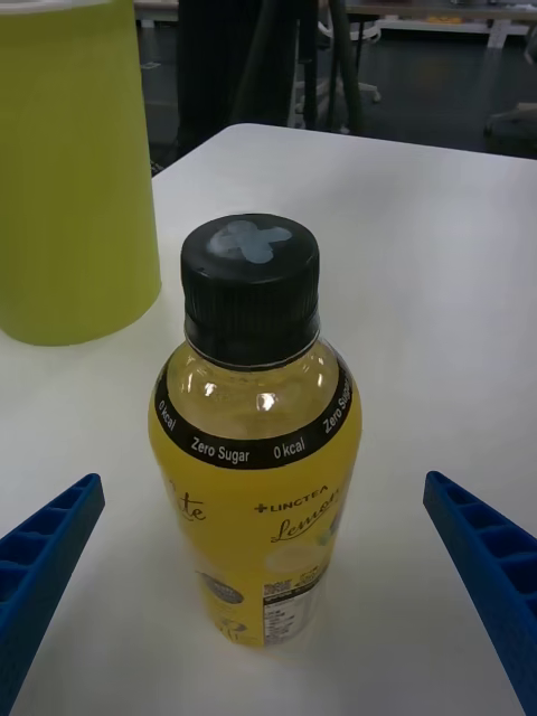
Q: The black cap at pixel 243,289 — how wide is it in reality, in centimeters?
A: approx. 3 cm
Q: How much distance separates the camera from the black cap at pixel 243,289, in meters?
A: approx. 0.09 m
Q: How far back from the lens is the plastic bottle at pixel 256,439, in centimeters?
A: approx. 10 cm
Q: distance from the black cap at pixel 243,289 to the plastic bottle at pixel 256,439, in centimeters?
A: approx. 4 cm
